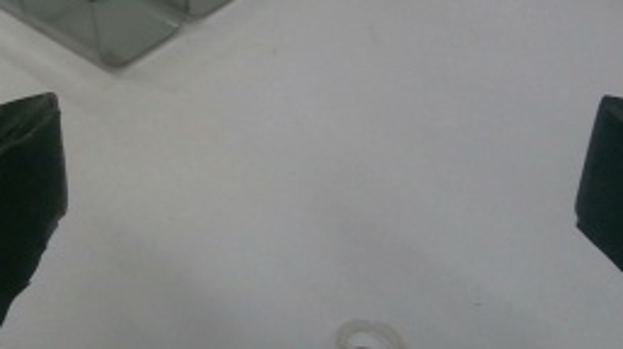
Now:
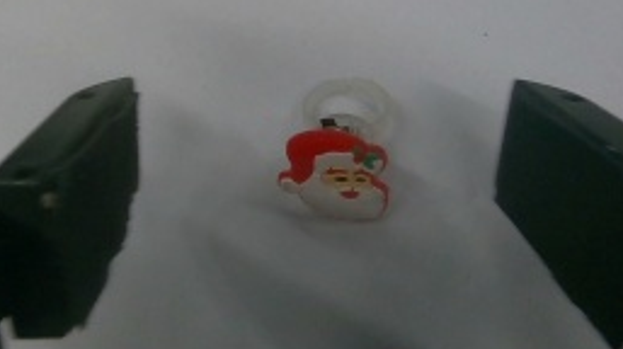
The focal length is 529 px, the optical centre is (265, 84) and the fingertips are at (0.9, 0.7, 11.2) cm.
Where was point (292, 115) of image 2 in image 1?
[327, 341]
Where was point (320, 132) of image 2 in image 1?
out of view
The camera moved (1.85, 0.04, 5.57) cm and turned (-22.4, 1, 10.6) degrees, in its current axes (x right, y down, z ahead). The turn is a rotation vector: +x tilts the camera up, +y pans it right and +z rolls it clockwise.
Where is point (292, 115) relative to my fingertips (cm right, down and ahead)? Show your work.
Match in image 1: (327, 341)
Lens distortion: small
Without the rotation = (327, 341) rotated by (22.4, -1, -10.6) degrees = (336, 104)
Disparity in x = 336 - 292 = 44 px
Pixels from centre = 336 - 265 = 71 px
Depth = (focal length * move right - pixels from centre * move ahead) / disparity = (529 * 1.85 - 71 * 5.57) / 44 = (978.65 - 395.47) / 44 = 583.18 / 44 = 13.3 cm
Right of the camera = (x - centre x) * depth / focal length = (292 - 265) * 13.3 / 529 = 0.7 cm
Down from the camera = (y - centre y) * depth / focal length = (115 - 84) * 13.3 / 529 = 0.8 cm
From the fingertips = (right, down, depth) - fingertips = (0.7, 0.8, 13.3) - (0.9, 0.7, 11.2) = (-0.2, 0.1, 2.1) cm
Between the fingers? no
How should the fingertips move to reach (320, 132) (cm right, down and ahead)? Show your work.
Match in image 1: out of view, so can't triangulate
Depth ~ 10.3 cm
Right of the camera = (x - centre x) * depth / focal length = (320 - 265) * 10.3 / 529 = 1.1 cm
Down from the camera = (y - centre y) * depth / focal length = (132 - 84) * 10.3 / 529 = 0.9 cm
From the fingertips = (right, down, depth) - fingertips = (1.1, 0.9, 10.3) - (0.9, 0.7, 11.2) = (0.2, 0.2, -0.9) cm
Between the fingers? yes
